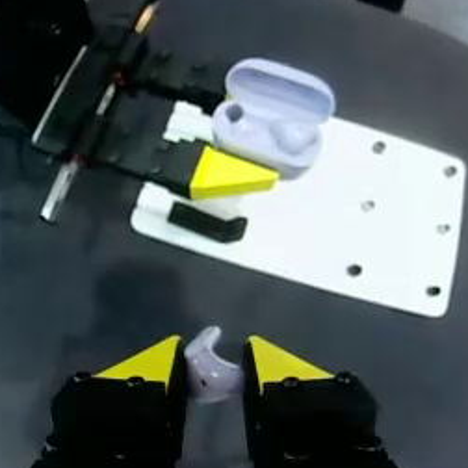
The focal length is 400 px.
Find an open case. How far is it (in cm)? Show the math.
Location: (273, 110)
Edge pixels: (225, 100), (321, 134)
Apparent size = sqrt((321 - 225)^2 + (134 - 100)^2) = 102 px
Physical size: about 4.5 cm
Depth = focal length * physical size / apparent size = 400 * 4.5 / 102 = 17.6 cm
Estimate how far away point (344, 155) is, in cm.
35.6
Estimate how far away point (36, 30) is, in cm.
14.0
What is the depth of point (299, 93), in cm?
16.6
